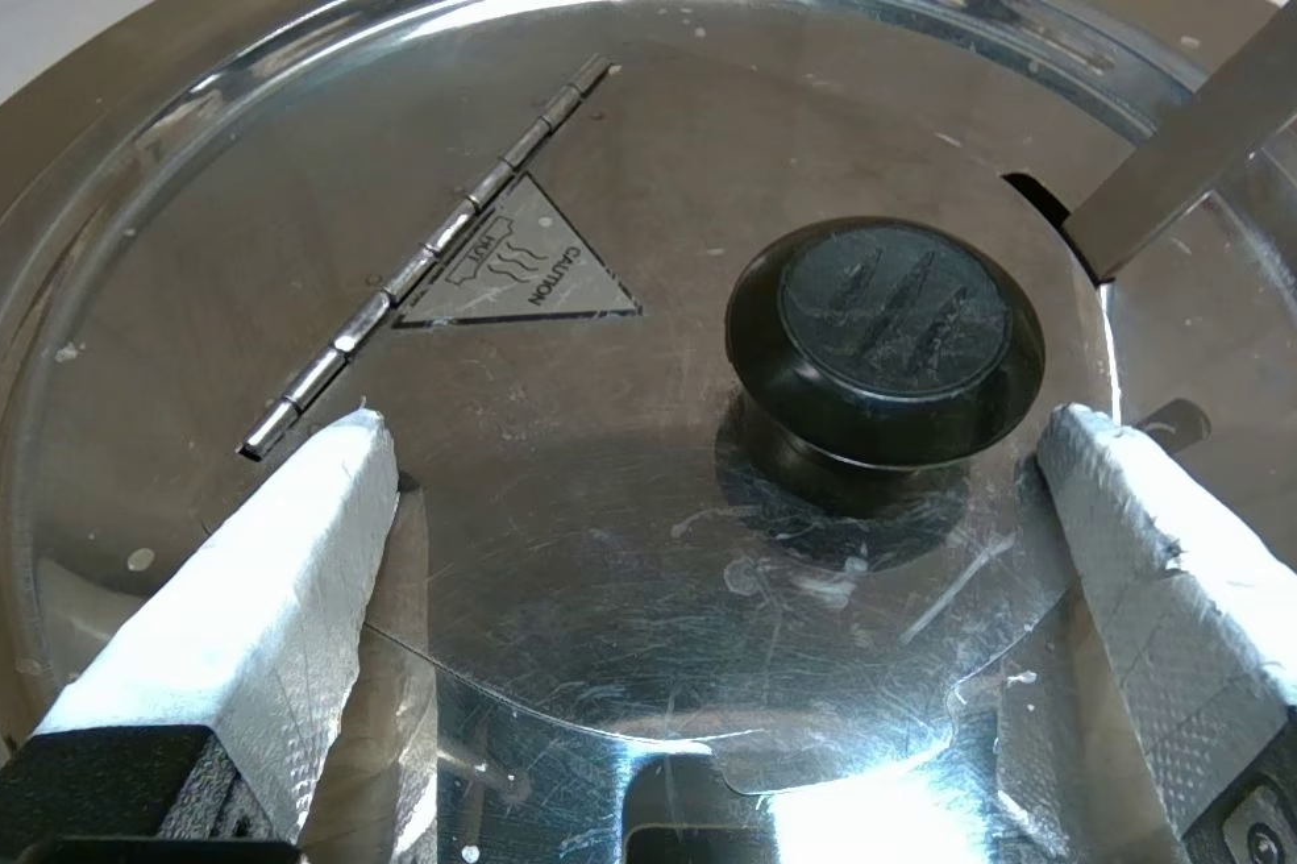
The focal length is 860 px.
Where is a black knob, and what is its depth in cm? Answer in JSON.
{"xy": [885, 335], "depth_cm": 11.5}
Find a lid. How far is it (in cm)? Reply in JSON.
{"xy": [618, 581], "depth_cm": 12.3}
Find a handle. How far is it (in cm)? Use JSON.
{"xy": [1210, 132], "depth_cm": 13.8}
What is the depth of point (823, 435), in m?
0.113
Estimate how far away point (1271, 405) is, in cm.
13.6
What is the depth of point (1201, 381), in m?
0.139
